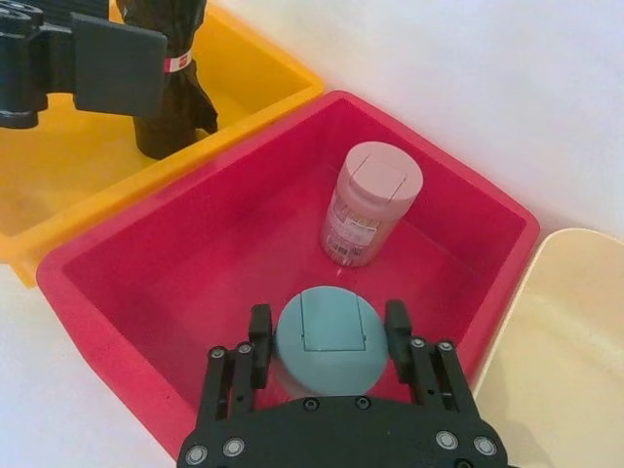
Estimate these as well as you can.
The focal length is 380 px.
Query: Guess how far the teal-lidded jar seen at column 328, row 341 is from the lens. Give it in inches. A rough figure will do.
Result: 6 inches, roughly.
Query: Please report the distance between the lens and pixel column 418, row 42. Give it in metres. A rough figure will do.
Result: Looks like 0.26 metres.
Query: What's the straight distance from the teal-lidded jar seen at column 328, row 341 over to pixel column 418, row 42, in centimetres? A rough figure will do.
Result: About 22 centimetres apart.
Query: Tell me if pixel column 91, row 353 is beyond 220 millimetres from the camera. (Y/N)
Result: N
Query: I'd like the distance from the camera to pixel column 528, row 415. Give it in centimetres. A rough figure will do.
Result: 25 centimetres.
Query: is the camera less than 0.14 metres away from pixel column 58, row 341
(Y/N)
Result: N
